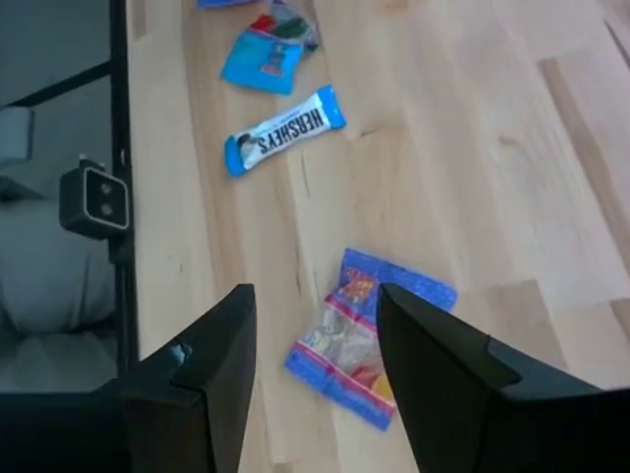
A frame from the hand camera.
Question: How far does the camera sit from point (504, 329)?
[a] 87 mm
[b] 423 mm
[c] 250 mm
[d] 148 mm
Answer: [c]

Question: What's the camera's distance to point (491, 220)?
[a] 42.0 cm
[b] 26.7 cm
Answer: [b]

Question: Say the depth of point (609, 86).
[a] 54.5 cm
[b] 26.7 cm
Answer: [b]

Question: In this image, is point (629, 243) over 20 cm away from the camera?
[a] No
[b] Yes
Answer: [b]

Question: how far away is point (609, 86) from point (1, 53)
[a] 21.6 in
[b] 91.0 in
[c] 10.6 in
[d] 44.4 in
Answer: [b]

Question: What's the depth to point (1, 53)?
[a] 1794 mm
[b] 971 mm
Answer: [a]

